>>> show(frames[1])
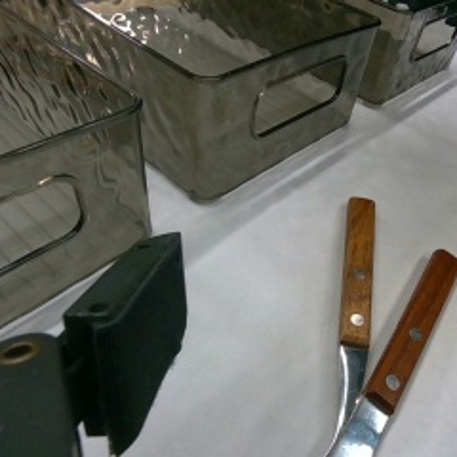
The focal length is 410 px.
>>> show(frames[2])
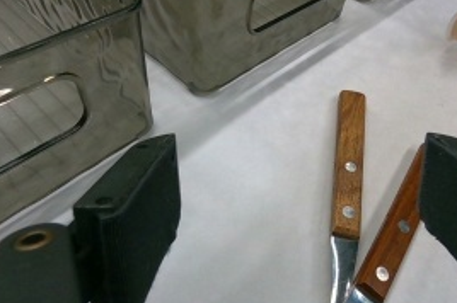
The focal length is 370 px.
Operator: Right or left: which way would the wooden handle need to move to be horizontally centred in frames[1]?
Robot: left
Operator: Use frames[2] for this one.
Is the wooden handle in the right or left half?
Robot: right
